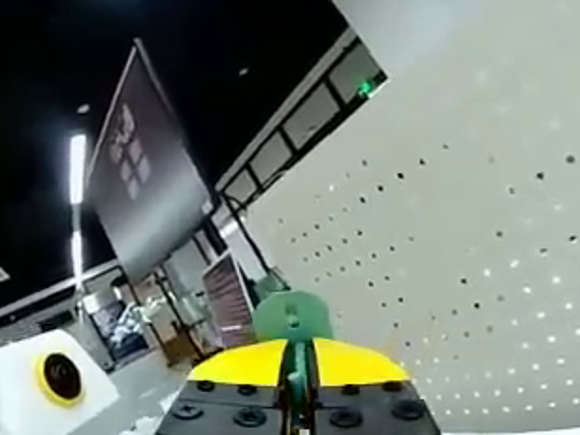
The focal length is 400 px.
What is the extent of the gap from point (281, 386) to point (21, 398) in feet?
0.405

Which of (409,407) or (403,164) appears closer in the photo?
(409,407)

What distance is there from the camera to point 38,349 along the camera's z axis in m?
0.149

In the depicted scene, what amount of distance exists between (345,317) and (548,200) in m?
0.273

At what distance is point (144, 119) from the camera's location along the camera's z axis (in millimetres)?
718

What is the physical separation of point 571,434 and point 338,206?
335 millimetres

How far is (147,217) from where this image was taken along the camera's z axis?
835 millimetres

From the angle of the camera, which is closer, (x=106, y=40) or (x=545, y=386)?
(x=545, y=386)

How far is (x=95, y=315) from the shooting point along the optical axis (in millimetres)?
5025

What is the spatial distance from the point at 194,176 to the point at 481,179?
48.8 cm

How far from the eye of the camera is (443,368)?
362mm

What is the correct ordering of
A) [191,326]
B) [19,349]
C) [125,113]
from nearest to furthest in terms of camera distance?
[19,349] → [125,113] → [191,326]

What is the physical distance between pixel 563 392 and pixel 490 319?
10.7 cm

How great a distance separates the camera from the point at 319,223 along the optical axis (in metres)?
0.414

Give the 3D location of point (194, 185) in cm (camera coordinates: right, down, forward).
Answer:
(-15.9, -5.1, 65.5)

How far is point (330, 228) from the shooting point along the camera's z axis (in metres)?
0.404

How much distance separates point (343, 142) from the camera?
0.342m

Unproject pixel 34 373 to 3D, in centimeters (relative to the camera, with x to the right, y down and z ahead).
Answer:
(-10.9, 7.3, 13.9)

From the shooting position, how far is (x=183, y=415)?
6.8cm

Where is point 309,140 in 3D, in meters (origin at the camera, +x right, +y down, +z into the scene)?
(0.229, -0.884, 4.514)

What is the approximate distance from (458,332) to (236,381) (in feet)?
0.999

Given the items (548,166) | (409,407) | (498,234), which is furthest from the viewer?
(498,234)

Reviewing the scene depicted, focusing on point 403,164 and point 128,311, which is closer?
point 403,164
